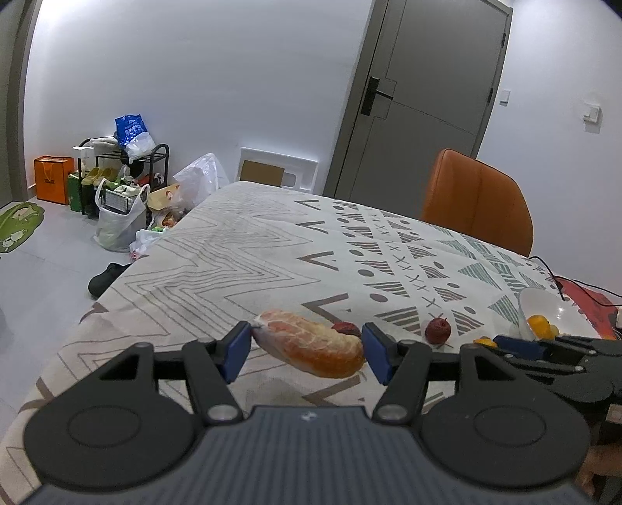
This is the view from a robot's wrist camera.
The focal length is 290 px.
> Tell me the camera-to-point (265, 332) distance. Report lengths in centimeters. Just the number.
13.9
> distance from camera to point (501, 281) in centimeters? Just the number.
39.3
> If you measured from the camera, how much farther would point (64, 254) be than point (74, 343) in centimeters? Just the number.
107.8
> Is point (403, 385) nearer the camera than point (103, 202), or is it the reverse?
point (403, 385)
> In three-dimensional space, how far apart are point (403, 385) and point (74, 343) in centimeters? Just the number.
20.7
